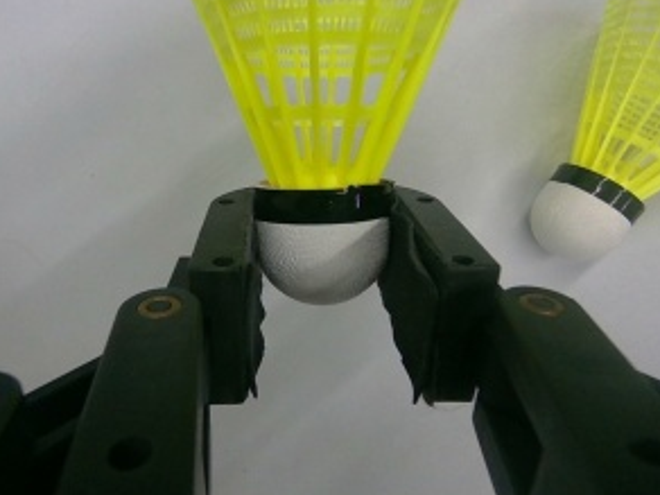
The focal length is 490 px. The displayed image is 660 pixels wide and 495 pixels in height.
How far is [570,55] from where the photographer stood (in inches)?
7.01

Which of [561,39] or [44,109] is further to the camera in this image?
[561,39]

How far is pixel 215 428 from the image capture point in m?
0.15

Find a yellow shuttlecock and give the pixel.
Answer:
(324, 84)

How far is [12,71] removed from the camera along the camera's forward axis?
0.15 m

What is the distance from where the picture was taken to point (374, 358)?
16.0 centimetres

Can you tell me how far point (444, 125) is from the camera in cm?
17.0

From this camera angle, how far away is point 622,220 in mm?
147

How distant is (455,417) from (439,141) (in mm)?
91

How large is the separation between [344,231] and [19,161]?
12.0 cm

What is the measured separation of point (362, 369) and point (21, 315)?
109 mm

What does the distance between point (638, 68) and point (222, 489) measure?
6.72 inches

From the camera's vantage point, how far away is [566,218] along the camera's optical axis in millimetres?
151

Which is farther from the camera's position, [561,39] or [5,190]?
[561,39]

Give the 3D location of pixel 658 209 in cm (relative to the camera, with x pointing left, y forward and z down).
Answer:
(-11.3, 17.9, -1.3)

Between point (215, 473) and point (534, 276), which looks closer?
point (215, 473)

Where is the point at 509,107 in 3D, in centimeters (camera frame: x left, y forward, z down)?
(-6.1, 17.3, -4.8)

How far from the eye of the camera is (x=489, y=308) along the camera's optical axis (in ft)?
0.26
